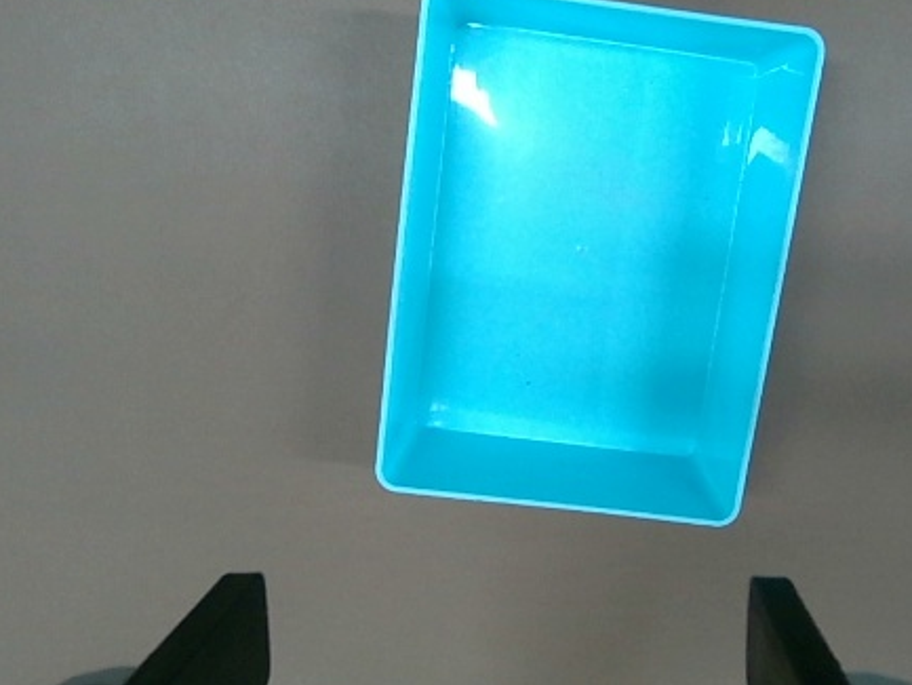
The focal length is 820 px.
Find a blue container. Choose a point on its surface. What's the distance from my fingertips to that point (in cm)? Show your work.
Where the fingertips would meet: at (507, 623), depth ≈ 16.4 cm
Blue container: at (605, 152), depth ≈ 59.4 cm
Forward = object depth − fingertip depth = 59.4 − 16.4 = 43.0 cm
Right of the fingertips ≈ 4.4 cm
Down from the fingertips ≈ -18.0 cm
Straight-line distance = √(forward² + right² + down²) = √(43.0² + 4.4² + (-18.0)²) = 46.8 cm
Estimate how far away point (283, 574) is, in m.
0.65
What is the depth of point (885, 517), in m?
0.66
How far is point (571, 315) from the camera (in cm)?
61.7
